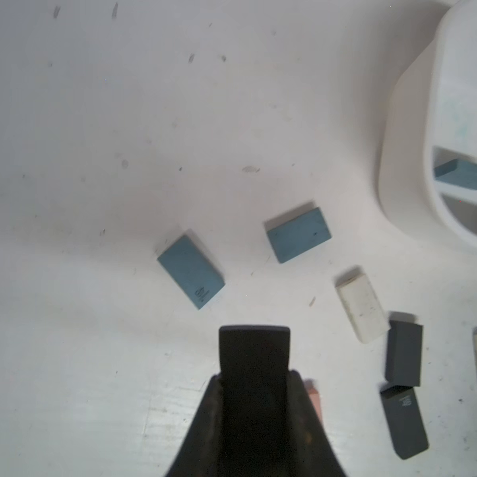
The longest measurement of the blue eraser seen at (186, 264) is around 4.3 centimetres.
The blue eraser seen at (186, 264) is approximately 2.5 centimetres in width.
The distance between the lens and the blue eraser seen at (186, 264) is 18.5 centimetres.
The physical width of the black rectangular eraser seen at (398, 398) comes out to 2.6 centimetres.
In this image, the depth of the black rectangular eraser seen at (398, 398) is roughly 20.2 centimetres.
